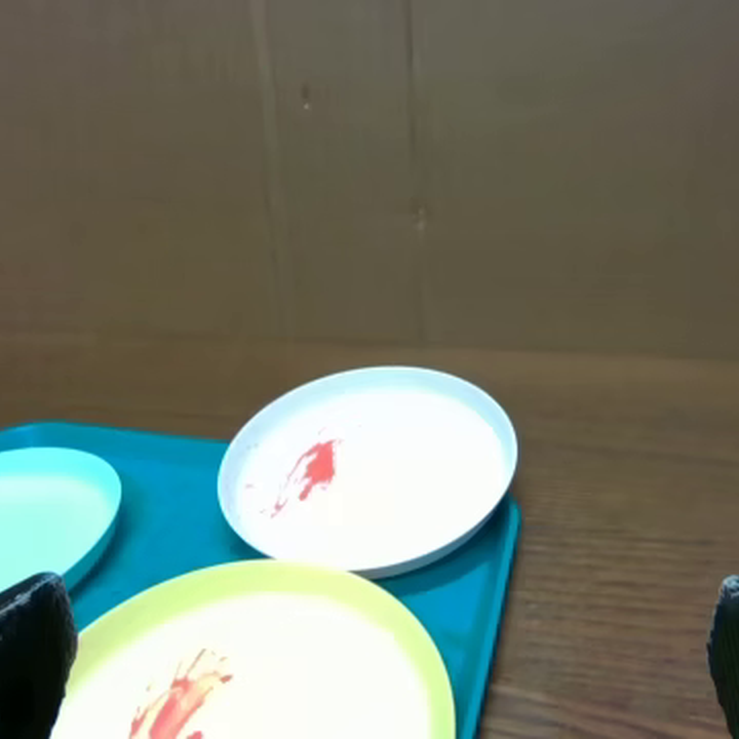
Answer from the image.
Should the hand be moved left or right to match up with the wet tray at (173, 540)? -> left
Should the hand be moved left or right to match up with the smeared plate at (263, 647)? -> left
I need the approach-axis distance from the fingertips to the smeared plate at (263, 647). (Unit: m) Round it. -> 0.16 m
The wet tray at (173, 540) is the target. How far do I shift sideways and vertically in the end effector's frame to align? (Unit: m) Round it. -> left: 0.13 m, down: 0.19 m
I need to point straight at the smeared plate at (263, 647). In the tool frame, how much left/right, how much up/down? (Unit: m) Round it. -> left: 0.06 m, down: 0.18 m
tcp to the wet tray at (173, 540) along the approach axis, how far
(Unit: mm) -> 248 mm
